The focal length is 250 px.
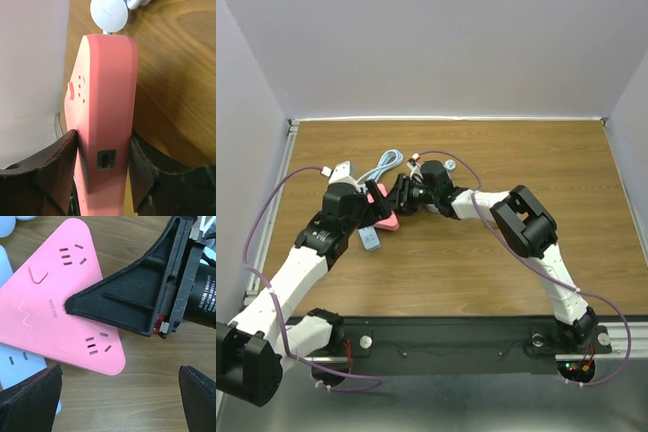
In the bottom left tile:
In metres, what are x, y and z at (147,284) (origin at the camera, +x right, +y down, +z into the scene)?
(0.034, -0.033, 0.213)

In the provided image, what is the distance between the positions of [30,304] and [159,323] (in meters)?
0.11

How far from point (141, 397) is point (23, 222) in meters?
0.24

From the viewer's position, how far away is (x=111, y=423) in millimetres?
291

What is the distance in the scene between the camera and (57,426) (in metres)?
0.27

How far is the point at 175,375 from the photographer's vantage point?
1.085 feet

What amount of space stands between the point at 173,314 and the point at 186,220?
7.5cm

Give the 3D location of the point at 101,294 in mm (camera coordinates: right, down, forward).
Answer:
(-5, -25, 221)

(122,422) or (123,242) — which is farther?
(123,242)

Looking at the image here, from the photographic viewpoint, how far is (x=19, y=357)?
236 mm

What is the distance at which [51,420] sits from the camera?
13.0 centimetres

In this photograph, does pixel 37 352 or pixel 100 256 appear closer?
pixel 37 352

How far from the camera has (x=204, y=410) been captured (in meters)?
0.10

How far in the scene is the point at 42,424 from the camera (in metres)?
0.12

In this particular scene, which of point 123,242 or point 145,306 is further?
point 123,242

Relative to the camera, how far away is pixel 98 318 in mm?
221

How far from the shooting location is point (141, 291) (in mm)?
214

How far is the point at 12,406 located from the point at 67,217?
0.864 feet

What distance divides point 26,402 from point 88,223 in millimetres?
260

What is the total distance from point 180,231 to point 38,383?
15.8 centimetres

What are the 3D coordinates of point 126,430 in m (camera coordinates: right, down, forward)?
(0.023, 0.131, 0.297)

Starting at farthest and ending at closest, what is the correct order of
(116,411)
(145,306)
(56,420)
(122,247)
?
(122,247)
(116,411)
(56,420)
(145,306)

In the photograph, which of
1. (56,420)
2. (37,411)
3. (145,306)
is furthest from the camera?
(56,420)
